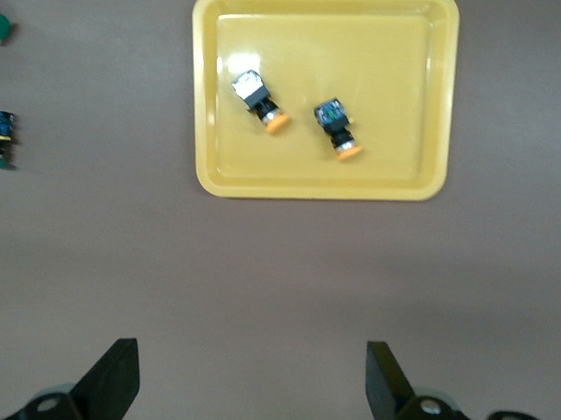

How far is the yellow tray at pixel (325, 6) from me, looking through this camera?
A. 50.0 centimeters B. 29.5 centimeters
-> A
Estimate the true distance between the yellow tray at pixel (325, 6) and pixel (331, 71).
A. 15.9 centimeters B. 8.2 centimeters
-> B
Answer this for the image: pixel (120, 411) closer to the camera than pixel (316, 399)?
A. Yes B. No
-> A
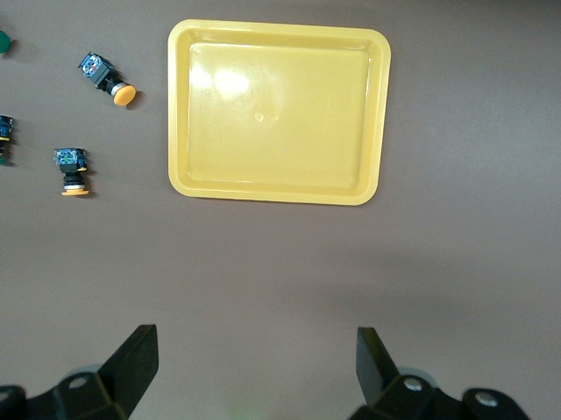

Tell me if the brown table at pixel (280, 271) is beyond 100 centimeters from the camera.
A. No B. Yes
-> A
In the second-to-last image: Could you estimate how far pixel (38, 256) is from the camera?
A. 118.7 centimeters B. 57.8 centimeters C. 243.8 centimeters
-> B
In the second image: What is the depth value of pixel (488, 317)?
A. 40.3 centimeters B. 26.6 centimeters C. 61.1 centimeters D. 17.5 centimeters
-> C
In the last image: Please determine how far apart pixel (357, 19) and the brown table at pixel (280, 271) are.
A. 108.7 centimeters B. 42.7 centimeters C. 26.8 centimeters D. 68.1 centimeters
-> B
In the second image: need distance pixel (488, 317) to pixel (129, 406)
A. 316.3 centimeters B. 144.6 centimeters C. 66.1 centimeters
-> C
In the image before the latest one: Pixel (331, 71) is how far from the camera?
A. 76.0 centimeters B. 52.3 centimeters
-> B
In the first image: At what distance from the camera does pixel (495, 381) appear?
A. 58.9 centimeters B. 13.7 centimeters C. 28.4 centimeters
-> A
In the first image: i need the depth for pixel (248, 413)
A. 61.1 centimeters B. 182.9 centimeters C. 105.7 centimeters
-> A
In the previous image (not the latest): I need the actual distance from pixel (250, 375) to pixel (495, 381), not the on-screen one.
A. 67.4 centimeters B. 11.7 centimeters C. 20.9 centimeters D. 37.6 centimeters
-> D
